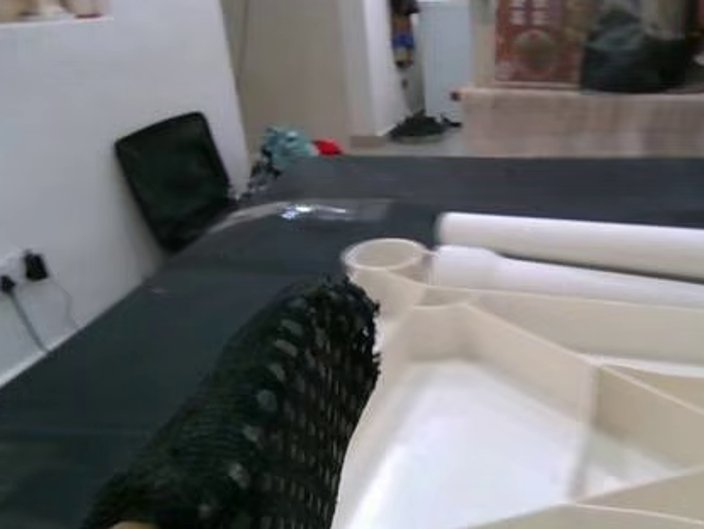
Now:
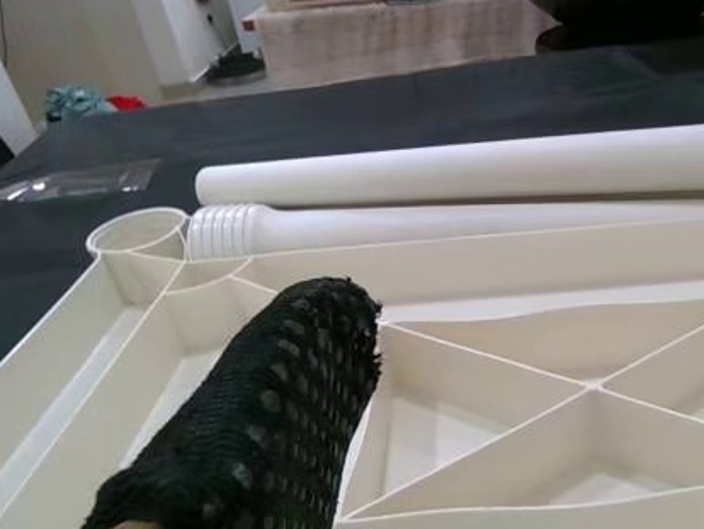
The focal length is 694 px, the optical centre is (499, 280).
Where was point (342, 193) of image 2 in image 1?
[559, 252]
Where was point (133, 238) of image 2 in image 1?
[380, 260]
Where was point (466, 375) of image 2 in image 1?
[663, 418]
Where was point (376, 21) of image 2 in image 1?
[568, 106]
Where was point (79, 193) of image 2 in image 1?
[326, 218]
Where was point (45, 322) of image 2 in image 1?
hidden
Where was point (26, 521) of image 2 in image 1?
hidden
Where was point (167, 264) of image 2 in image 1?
[412, 286]
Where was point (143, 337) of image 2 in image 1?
[395, 339]
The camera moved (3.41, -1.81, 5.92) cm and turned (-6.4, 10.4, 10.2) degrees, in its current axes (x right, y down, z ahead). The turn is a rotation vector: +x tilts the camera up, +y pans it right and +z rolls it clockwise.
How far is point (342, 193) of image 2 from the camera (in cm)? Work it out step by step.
Same point in image 1: (559, 252)
Lens distortion: small
With the camera's turn undone = (559, 252) rotated by (6.4, -10.4, -10.2) degrees = (420, 175)
Parallax in x = 420 − 342 = 78 px
Pixels from centre = 420 − 499 = -79 px
Depth = (focal length × move right − pixels from centre × move ahead) / parallax = (694 × 3.41 − (-79) × 5.92) / 78 = (2366.54 − (-467.68)) / 78 = 2834.22 / 78 = 36.3 cm
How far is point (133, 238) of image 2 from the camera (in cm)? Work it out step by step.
Same point in image 1: (380, 260)
Lens distortion: small
With the camera's turn undone = (380, 260) rotated by (6.4, -10.4, -10.2) degrees = (235, 213)
Parallax in x = 235 − 133 = 102 px
Pixels from centre = 235 − 499 = -264 px
Depth = (focal length × move right − pixels from centre × move ahead) / parallax = (694 × 3.41 − (-264) × 5.92) / 102 = (2366.54 − (-1562.88)) / 102 = 3929.42 / 102 = 38.5 cm
